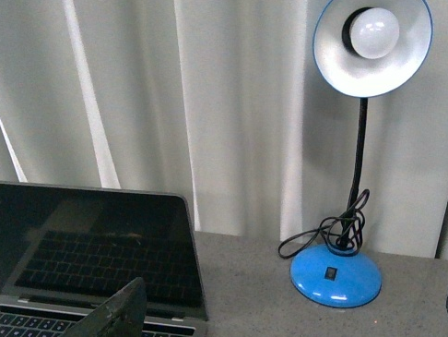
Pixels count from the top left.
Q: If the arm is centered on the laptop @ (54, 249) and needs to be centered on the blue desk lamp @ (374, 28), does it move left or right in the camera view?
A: Right
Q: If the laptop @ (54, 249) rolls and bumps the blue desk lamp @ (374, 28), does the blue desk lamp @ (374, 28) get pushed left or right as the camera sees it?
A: Right
